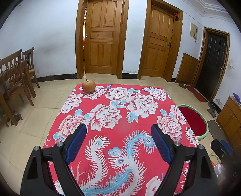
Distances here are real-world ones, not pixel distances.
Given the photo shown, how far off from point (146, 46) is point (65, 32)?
1.81m

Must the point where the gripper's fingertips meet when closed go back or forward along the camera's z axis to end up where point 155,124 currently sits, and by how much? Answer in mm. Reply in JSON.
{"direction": "back", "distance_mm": 24}

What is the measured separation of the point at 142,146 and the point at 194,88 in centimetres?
305.6

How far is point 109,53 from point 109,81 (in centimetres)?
66.1

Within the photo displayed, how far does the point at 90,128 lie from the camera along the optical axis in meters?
0.28

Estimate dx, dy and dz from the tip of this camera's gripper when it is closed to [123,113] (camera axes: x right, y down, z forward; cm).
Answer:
(1.5, 1.8, 22.4)

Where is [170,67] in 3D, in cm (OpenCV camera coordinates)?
(132.0, -84.6, 204.6)

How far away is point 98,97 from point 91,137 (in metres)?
0.21

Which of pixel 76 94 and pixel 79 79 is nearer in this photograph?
pixel 76 94

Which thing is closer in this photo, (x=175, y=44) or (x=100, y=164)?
(x=100, y=164)

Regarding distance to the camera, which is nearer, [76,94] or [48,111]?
[76,94]

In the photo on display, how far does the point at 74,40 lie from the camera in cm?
137.3

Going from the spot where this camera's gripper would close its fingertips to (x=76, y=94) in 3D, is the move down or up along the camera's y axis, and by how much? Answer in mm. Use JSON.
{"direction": "up", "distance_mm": 64}

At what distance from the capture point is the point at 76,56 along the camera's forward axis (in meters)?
1.59

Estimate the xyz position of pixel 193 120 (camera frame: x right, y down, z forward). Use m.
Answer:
(0.468, 0.133, 0.438)

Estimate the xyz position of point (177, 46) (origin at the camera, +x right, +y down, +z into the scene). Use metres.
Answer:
(1.387, -1.288, 1.646)

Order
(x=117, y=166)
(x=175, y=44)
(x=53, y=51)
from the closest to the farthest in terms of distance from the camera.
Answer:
1. (x=117, y=166)
2. (x=53, y=51)
3. (x=175, y=44)

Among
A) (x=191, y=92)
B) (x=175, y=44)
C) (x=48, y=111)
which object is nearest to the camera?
(x=48, y=111)

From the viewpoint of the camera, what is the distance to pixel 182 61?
184.8 centimetres

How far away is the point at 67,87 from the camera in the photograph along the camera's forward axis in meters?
1.56

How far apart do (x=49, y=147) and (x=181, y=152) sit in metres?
0.32

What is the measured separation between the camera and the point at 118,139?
0.26 m

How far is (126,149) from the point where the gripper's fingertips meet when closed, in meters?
0.15

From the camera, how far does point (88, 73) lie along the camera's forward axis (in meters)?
2.11

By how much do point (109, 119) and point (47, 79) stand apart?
7.510 ft

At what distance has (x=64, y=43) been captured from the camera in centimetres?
135.4

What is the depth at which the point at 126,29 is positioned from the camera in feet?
4.56
